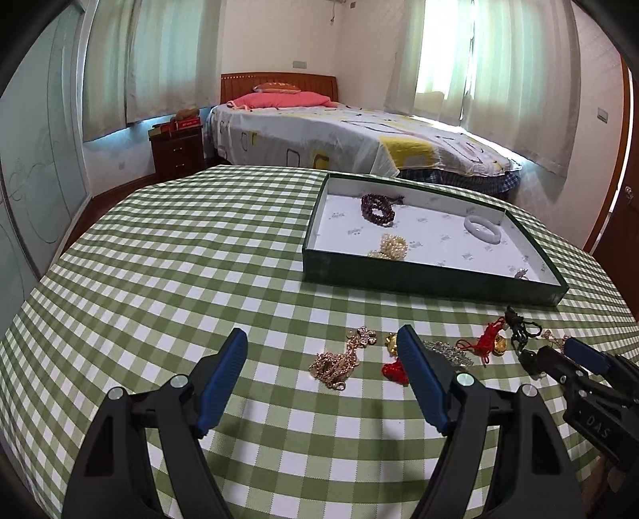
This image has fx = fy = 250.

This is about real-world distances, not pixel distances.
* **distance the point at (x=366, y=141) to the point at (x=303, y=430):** 615 millimeters
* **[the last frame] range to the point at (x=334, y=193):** 372 millimeters
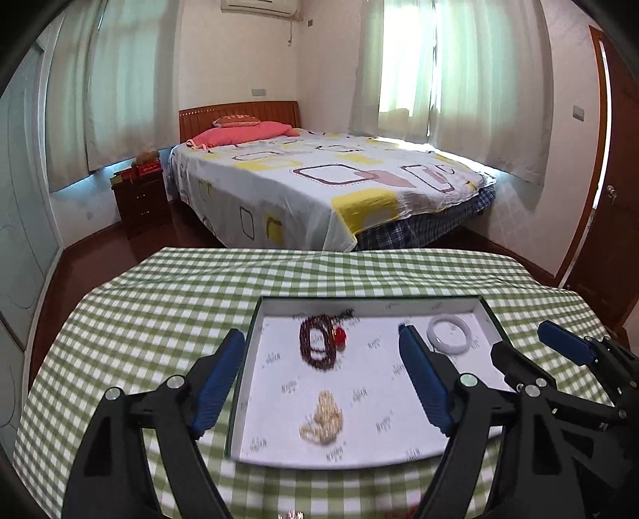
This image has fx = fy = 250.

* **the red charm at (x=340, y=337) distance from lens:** 282 millimeters
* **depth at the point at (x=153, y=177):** 1491 millimeters
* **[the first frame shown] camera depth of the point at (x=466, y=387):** 64 millimeters
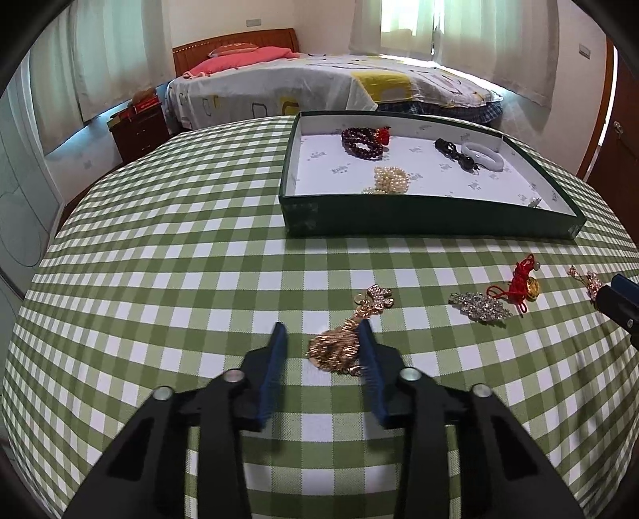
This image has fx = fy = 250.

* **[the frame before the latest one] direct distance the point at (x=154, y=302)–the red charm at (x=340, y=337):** 308 millimeters
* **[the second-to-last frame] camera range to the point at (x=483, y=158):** 1192 millimeters
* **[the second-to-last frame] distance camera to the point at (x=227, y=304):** 346 millimeters
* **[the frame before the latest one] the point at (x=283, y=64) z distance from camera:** 2012 millimeters
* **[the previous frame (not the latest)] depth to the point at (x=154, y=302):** 336 millimeters
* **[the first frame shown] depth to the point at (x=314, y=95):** 1867 millimeters
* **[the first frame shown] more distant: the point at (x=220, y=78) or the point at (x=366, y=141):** The point at (x=220, y=78)
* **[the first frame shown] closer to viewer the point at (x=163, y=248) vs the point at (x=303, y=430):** The point at (x=303, y=430)
